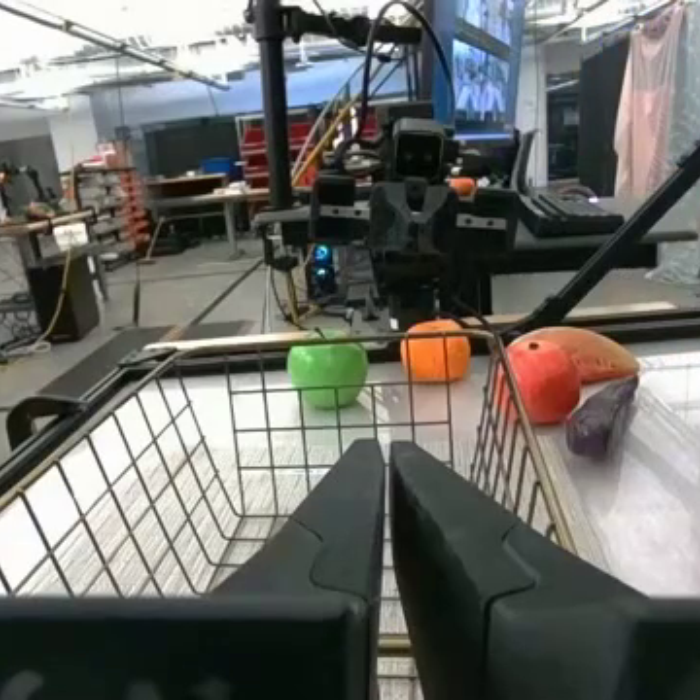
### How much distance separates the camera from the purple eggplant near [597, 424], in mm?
471 mm.

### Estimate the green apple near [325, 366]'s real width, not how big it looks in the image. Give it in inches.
2.7 in.

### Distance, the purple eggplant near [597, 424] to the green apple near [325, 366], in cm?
22.9 cm.

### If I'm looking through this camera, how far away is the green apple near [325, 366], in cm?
56.5 cm.

